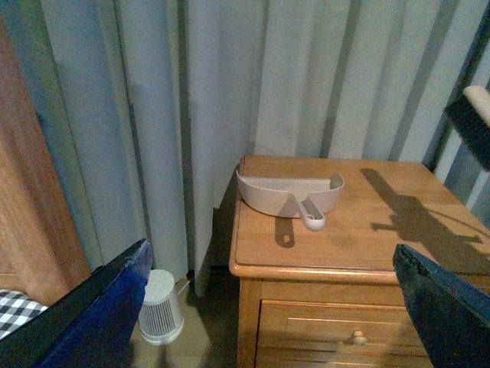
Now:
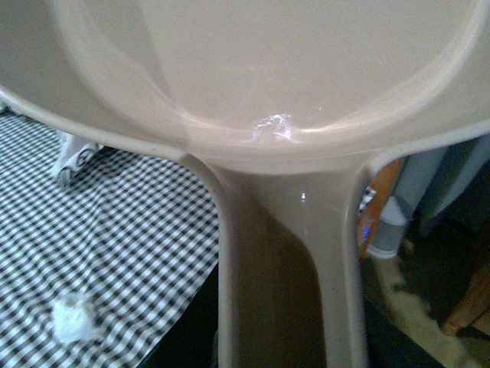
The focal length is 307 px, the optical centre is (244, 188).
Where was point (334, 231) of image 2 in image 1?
moved
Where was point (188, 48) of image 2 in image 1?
out of view
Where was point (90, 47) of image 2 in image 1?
out of view
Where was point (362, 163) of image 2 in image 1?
moved
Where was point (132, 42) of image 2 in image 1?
out of view
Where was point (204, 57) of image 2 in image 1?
out of view
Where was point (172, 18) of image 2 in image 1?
out of view
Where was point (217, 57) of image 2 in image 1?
out of view
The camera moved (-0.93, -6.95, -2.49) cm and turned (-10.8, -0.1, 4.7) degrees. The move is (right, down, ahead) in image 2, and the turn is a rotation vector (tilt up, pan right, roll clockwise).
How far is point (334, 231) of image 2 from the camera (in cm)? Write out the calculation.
Same point in image 1: it moved, so can't triangulate
Depth ≈ 7.0 cm
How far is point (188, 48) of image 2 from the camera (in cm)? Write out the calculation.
Same point in image 1: out of view, so can't triangulate
Depth ≈ 14.4 cm
